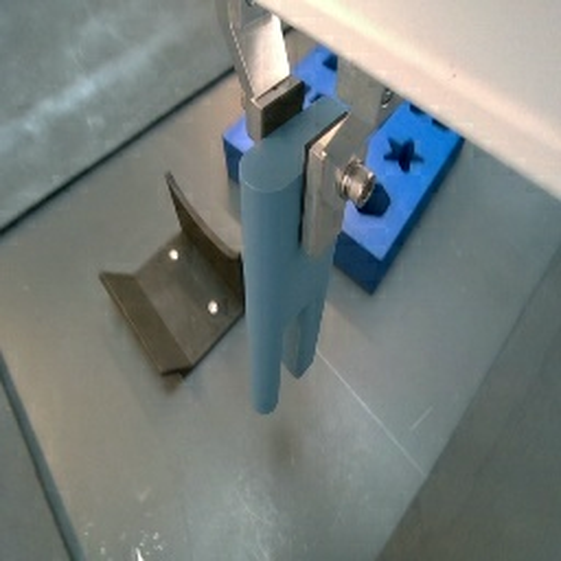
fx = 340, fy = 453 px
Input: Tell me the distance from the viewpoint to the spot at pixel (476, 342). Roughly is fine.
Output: 14 in
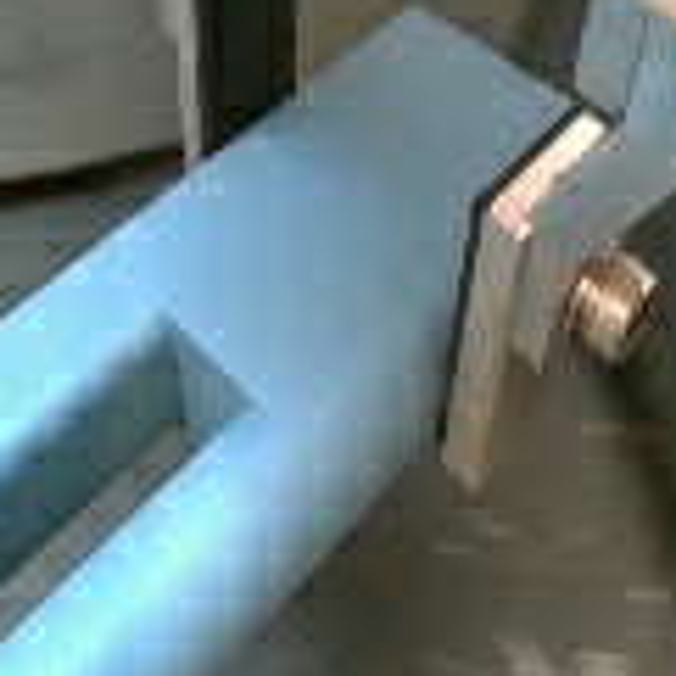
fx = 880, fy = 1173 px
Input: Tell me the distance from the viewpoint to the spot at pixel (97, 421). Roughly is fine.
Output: 5 in
